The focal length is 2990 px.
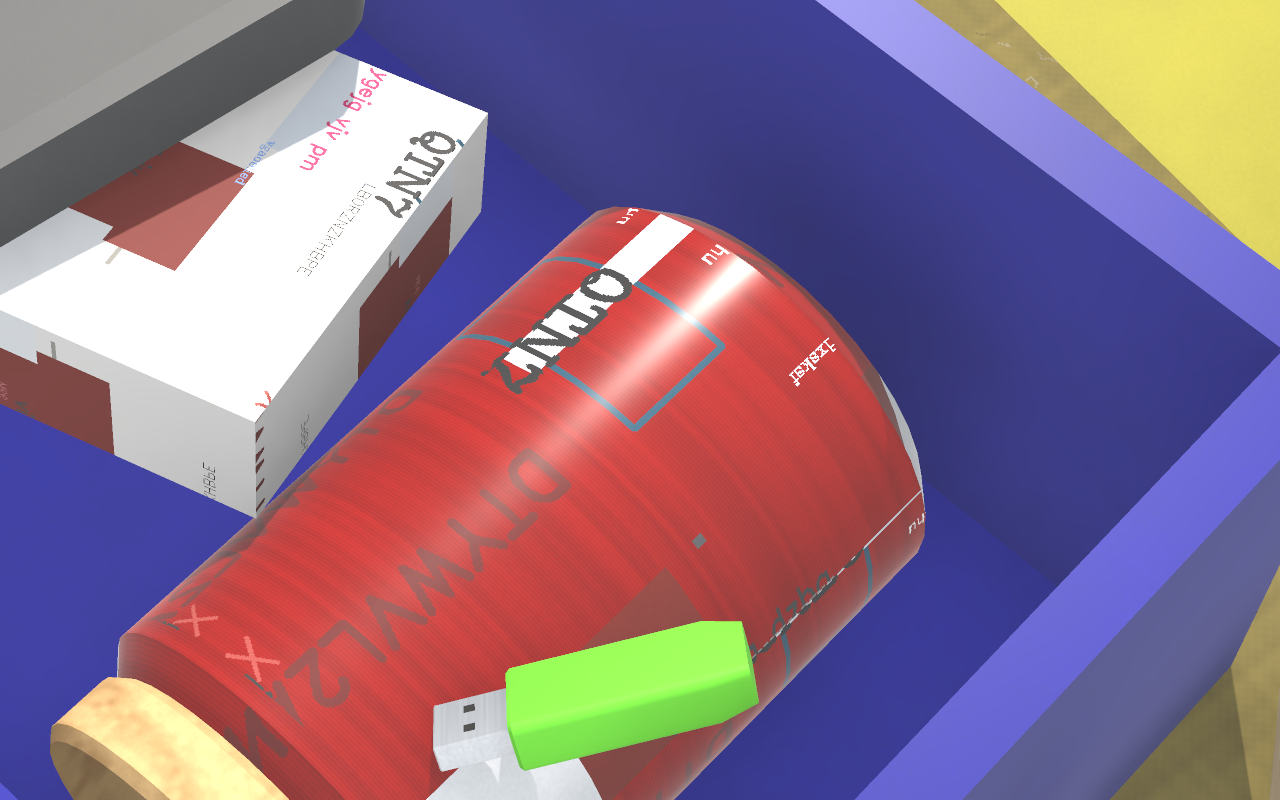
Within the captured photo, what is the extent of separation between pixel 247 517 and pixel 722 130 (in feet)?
0.384

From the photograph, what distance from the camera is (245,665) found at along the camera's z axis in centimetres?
46.1

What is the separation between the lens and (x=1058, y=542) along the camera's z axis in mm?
548

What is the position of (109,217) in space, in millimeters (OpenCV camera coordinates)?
(-88, -30, 499)

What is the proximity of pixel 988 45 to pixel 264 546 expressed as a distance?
0.717ft

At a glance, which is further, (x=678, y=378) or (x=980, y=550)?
(x=980, y=550)

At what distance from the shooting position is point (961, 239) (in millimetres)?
499

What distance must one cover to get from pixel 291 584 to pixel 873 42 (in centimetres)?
12.6

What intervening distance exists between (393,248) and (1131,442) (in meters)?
0.129

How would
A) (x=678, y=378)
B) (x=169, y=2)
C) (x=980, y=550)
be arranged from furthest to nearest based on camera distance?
(x=980, y=550)
(x=169, y=2)
(x=678, y=378)

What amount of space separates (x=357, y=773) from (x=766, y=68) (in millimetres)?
140

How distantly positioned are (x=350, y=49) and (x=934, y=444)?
152 millimetres

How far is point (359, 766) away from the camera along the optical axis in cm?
45.5

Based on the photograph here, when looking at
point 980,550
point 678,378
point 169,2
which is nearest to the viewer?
point 678,378

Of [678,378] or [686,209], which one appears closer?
[678,378]

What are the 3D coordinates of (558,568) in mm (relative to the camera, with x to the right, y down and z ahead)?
(-13, 26, 471)

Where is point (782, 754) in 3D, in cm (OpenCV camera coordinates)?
(2.6, 6.4, 54.4)

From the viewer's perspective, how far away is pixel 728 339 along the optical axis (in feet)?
1.606

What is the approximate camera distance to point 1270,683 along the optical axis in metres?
0.556

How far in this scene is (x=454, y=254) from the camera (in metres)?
0.593

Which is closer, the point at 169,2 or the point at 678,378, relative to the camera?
the point at 678,378

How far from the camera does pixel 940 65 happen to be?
18.71 inches

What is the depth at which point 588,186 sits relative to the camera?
59.1cm
